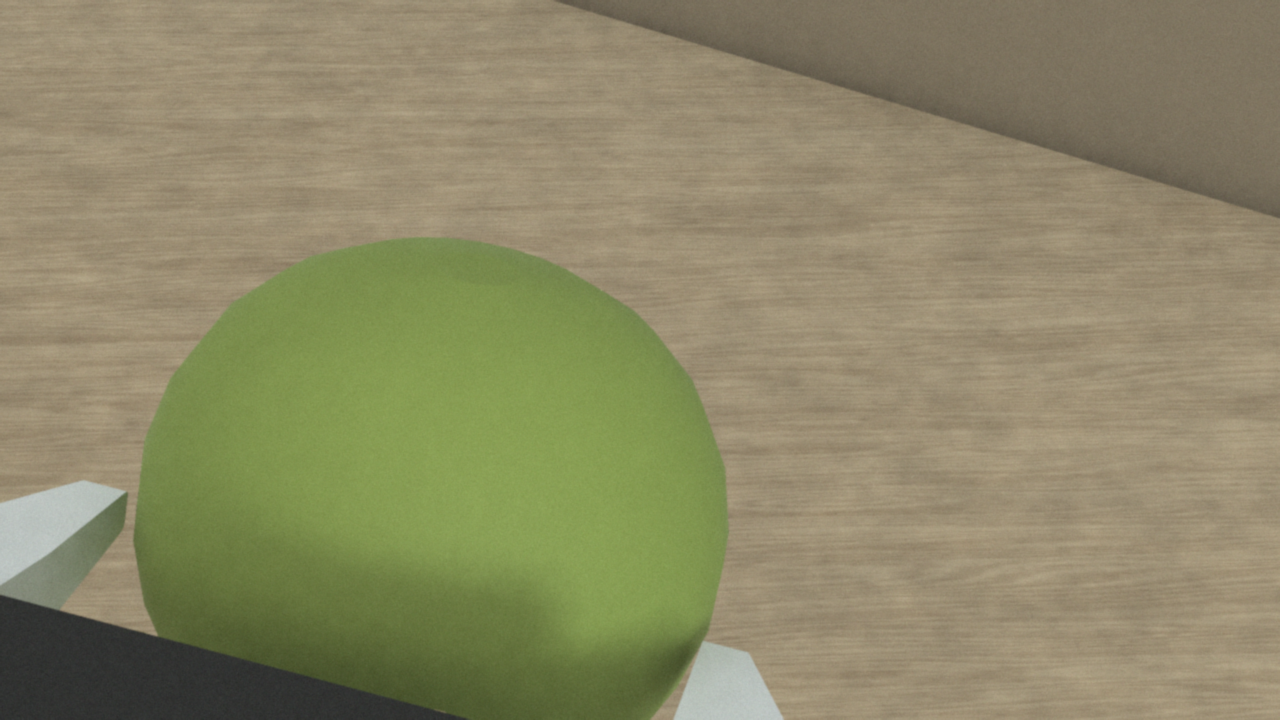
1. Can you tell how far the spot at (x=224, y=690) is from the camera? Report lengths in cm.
24
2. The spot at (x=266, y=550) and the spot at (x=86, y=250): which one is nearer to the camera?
spot at (x=266, y=550)
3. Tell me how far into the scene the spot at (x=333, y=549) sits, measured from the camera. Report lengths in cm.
28
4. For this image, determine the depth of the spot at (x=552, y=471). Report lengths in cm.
28
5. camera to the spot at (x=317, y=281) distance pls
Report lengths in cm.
30
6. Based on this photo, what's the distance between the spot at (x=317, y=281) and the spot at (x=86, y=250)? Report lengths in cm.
218
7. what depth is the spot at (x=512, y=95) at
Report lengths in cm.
270
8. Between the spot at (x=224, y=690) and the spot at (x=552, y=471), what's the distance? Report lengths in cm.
6
